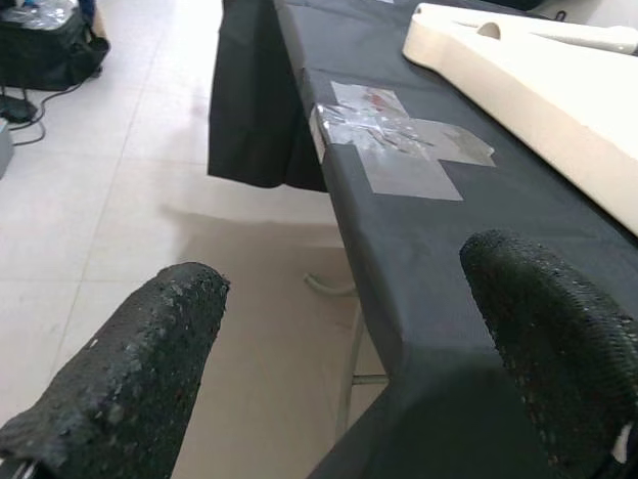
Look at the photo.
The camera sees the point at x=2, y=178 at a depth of 1131 mm.
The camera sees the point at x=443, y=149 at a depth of 298 mm.
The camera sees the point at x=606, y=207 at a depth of 288 mm.
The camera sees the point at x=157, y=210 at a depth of 1157 mm.
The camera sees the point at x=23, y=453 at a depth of 50 mm.
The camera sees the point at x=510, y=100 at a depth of 338 mm.
